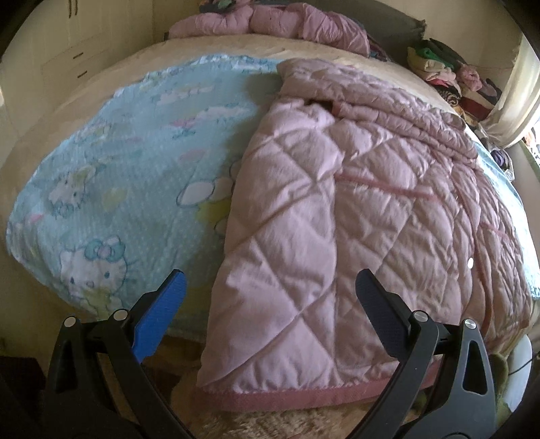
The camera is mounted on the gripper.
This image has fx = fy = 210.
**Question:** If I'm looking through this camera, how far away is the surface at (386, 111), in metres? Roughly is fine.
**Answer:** ~0.26 m

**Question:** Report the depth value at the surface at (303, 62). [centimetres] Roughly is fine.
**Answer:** ~32 cm

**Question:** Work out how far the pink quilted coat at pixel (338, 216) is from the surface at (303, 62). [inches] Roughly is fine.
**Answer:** ~13 in

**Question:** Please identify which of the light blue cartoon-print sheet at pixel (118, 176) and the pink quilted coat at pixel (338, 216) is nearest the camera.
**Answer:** the pink quilted coat

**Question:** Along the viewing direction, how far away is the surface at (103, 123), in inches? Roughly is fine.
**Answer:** ~11 in

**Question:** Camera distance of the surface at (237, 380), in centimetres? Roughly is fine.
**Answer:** ~8 cm

